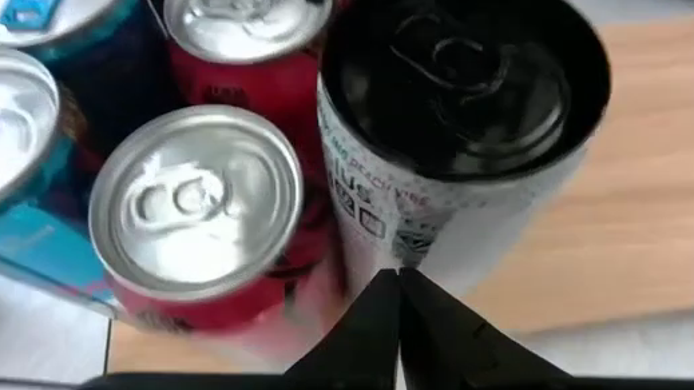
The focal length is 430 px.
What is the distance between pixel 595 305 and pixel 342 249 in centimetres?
15.4

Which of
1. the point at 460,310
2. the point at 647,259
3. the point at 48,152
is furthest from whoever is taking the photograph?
the point at 647,259

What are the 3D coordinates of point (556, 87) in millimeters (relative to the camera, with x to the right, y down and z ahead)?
(44, -23, 91)

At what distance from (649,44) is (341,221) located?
0.289m

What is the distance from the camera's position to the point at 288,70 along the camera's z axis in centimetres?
13.4

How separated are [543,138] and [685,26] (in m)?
0.304

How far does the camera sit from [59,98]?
0.110 m

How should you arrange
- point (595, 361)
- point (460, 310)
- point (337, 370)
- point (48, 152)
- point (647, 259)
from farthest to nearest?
point (595, 361)
point (647, 259)
point (48, 152)
point (460, 310)
point (337, 370)

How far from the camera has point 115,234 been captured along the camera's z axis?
0.348ft

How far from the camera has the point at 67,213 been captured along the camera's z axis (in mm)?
113

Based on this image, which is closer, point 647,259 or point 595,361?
point 647,259

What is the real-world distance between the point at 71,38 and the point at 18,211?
0.169ft

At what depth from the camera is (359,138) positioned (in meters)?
0.084

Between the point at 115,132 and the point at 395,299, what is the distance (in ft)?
0.345

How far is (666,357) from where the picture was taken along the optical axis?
239mm

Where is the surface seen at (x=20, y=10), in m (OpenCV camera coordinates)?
(-0.094, -0.053, 0.127)

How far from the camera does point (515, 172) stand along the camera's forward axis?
80 millimetres

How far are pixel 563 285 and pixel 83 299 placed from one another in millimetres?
213

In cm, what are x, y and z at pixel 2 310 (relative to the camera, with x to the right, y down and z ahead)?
(-21.5, 7.2, 26.7)

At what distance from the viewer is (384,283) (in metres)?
0.093

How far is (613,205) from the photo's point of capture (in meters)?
0.235

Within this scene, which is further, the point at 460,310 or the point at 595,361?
the point at 595,361

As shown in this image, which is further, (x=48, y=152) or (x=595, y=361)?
(x=595, y=361)
